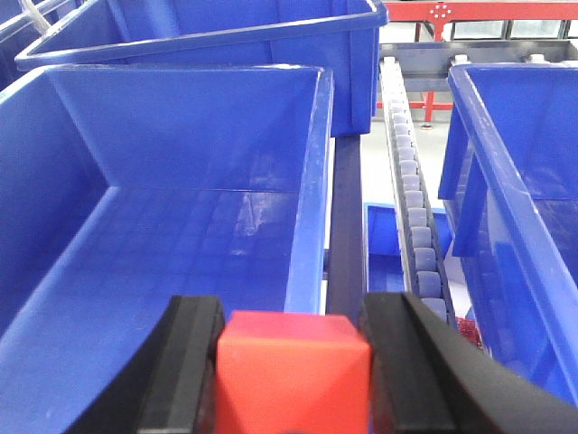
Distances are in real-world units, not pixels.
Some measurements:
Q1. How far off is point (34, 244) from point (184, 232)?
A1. 6.3 inches.

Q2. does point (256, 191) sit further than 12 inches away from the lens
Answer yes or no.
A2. Yes.

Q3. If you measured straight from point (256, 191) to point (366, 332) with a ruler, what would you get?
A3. 19.7 inches.

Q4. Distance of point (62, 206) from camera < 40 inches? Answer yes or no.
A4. Yes.

